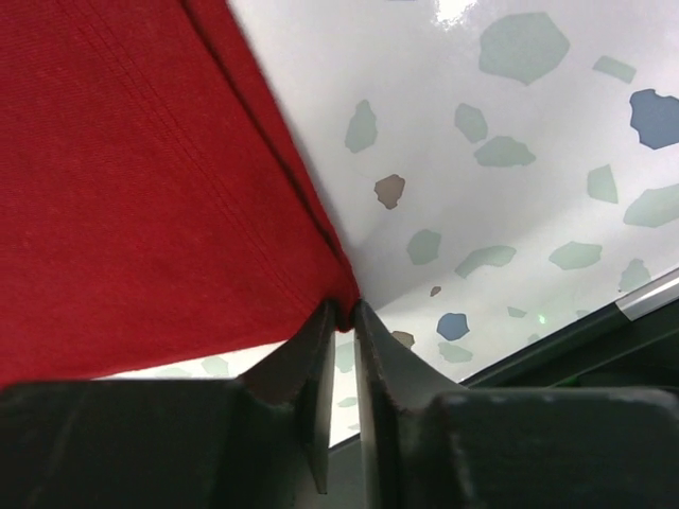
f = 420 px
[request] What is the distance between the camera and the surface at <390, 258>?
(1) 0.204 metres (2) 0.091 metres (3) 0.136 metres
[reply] (3)
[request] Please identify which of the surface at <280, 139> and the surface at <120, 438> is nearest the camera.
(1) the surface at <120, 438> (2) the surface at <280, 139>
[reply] (1)
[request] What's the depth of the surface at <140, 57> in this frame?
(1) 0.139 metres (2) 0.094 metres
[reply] (2)
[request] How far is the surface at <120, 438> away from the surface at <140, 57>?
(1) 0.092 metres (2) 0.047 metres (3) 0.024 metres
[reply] (1)
